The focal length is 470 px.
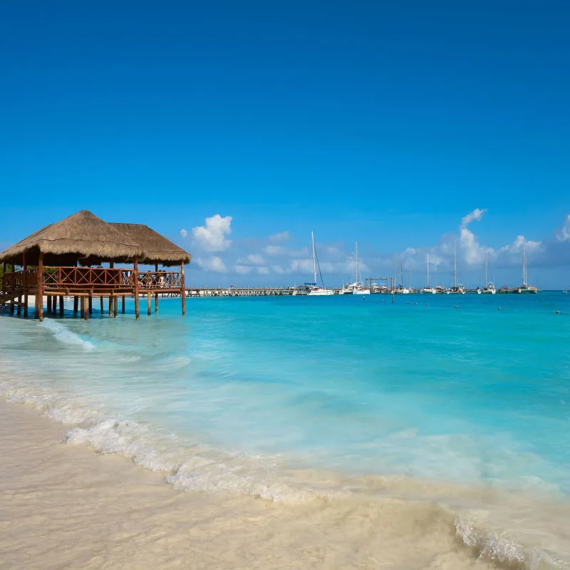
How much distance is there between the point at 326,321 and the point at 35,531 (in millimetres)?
22948

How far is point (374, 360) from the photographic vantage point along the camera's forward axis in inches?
448

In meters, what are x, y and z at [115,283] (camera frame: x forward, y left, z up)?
(21.31, 7.64, 0.08)

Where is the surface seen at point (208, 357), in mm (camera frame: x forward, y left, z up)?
(11094, 1801, -1700)

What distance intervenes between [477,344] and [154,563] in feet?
47.9

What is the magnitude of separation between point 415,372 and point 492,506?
649 centimetres

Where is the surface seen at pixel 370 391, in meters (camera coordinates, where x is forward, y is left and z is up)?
(7.80, -1.42, -1.76)

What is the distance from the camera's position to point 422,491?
12.3ft

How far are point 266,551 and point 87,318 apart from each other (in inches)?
857

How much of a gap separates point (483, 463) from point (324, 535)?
2282mm

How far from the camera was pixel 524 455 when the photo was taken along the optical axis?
4.77 m

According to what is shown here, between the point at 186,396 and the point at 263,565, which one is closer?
the point at 263,565

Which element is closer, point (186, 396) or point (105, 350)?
point (186, 396)

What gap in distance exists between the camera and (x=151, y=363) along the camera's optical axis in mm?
9648

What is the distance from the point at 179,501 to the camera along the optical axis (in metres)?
3.22

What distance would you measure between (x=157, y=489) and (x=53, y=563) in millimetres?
1031

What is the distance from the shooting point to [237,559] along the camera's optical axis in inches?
100

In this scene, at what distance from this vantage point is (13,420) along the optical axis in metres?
5.07

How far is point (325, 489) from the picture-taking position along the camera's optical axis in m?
3.57

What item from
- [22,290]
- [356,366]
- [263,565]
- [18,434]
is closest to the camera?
[263,565]

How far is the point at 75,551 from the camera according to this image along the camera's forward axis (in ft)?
8.26

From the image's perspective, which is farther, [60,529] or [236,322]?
[236,322]

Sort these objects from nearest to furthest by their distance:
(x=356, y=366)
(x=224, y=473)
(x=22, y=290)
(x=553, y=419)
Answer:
(x=224, y=473), (x=553, y=419), (x=356, y=366), (x=22, y=290)
